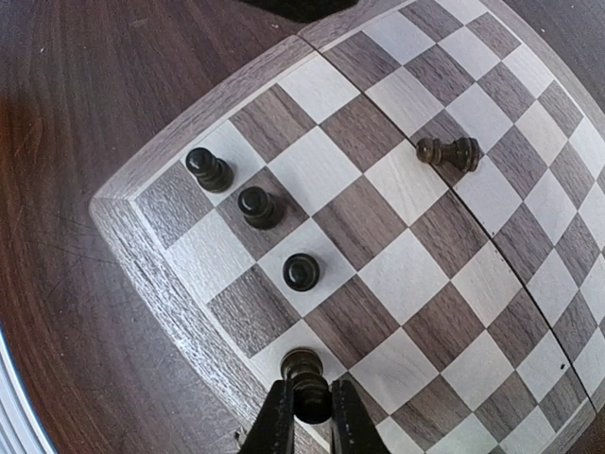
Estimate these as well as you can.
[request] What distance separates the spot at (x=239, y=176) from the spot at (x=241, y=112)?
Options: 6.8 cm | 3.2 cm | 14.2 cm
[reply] 3.2 cm
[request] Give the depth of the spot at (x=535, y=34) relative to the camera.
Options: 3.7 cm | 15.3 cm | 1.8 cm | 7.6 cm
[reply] 15.3 cm
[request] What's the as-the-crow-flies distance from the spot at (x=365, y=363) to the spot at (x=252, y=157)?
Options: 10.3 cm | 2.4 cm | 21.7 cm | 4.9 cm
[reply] 10.3 cm
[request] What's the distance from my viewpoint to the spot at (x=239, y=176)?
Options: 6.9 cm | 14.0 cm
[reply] 14.0 cm
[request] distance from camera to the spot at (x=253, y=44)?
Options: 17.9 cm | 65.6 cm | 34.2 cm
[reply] 17.9 cm
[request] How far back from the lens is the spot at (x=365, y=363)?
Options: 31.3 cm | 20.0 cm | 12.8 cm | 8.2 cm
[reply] 12.8 cm
